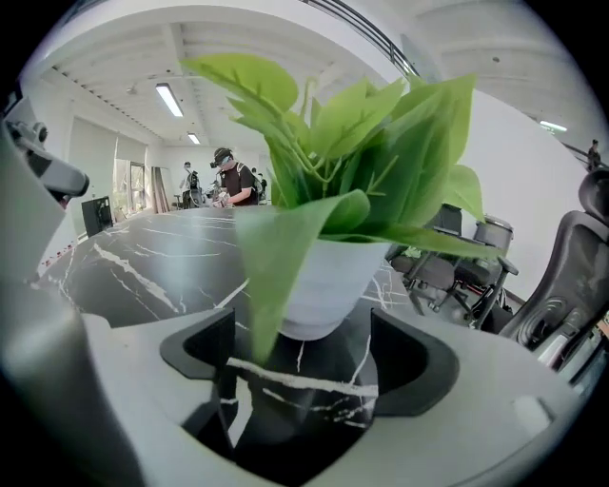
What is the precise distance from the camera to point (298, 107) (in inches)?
84.01
